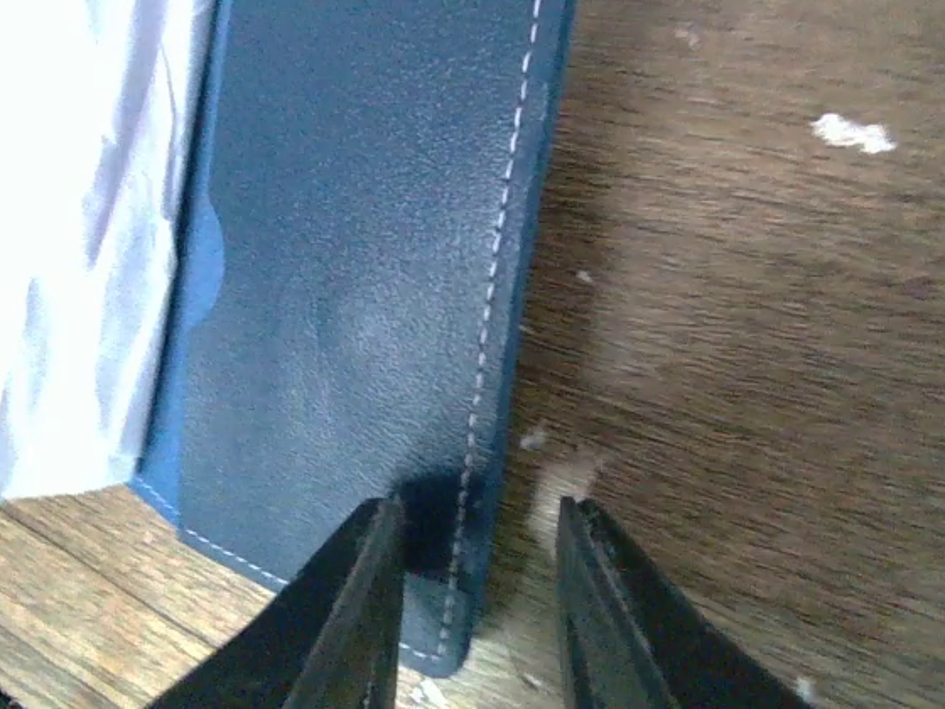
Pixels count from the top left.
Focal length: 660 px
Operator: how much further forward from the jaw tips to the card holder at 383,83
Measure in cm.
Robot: 2.5 cm
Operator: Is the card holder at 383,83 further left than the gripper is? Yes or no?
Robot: yes
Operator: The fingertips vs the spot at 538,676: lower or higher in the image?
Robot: higher
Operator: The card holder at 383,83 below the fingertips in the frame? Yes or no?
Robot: no
